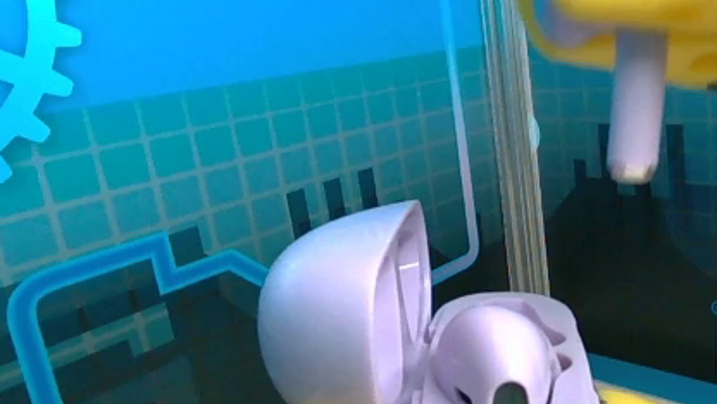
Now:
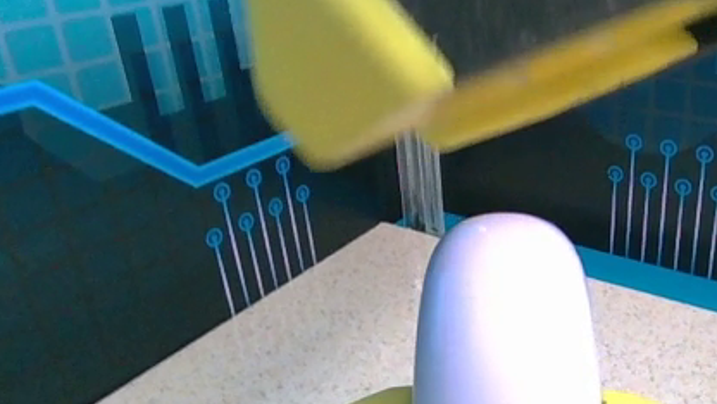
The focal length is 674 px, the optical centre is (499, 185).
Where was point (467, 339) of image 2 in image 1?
moved
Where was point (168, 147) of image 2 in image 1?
hidden
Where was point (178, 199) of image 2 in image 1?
hidden
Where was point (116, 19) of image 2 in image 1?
[290, 195]
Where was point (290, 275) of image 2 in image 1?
out of view
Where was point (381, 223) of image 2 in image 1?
hidden
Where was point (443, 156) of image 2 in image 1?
[550, 284]
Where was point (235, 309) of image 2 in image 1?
out of view
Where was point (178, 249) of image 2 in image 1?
hidden
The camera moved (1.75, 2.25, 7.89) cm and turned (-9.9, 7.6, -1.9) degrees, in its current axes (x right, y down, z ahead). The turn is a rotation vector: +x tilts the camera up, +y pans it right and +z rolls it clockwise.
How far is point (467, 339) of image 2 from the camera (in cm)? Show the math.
Same point in image 1: it moved, so can't triangulate
Depth ≈ 6.5 cm
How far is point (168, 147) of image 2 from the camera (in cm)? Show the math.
Same point in image 1: hidden, so can't triangulate
Depth ≈ 56.5 cm
